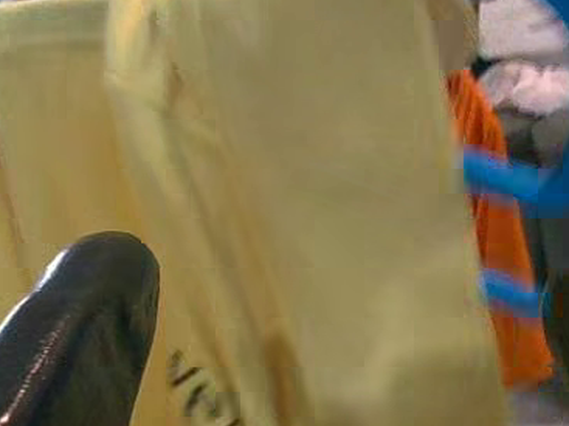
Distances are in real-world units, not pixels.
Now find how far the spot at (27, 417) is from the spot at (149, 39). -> 14.5 centimeters.
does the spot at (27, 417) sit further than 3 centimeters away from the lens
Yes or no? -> Yes.
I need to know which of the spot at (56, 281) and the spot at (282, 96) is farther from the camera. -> The spot at (282, 96).
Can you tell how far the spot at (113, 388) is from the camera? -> 8.0 centimeters.
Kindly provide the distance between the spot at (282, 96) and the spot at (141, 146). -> 4.8 centimeters.
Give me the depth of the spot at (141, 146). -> 19.1 centimeters.
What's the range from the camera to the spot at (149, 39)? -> 18.7 centimeters.
